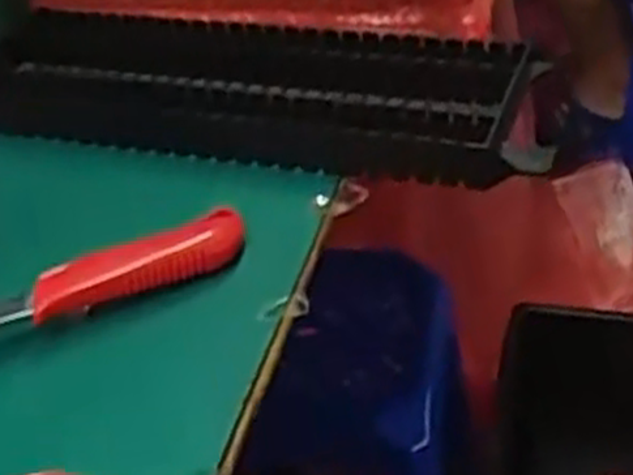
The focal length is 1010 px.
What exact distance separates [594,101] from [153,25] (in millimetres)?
965

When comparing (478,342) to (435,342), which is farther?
(478,342)

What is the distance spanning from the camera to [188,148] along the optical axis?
666 millimetres

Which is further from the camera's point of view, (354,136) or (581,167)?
(581,167)

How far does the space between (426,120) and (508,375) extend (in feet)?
2.18

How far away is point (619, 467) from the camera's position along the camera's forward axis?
127.1 centimetres

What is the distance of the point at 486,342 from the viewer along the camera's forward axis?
1488 mm

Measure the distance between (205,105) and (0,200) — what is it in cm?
15.1

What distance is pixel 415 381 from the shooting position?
3.190 feet

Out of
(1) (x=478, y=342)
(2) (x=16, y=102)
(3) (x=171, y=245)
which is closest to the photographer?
(3) (x=171, y=245)

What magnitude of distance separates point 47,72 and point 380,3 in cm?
25.3

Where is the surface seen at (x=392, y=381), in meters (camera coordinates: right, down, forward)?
(0.071, 0.136, 0.959)

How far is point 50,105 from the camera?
0.72 meters

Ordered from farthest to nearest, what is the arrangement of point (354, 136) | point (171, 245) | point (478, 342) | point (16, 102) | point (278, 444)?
point (478, 342) → point (278, 444) → point (16, 102) → point (354, 136) → point (171, 245)

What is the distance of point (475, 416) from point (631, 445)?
0.730 feet

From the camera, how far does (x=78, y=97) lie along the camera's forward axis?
2.324 feet

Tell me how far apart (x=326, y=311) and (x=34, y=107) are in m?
0.37

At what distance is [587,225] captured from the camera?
1578mm

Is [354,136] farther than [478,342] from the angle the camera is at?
No

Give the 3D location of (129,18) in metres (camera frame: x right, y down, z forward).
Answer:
(-0.149, -0.174, 0.805)

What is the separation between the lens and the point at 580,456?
125.1 cm

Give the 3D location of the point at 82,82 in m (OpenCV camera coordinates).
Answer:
(-0.166, -0.110, 0.719)

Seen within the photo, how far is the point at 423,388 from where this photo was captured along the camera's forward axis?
97.5 cm
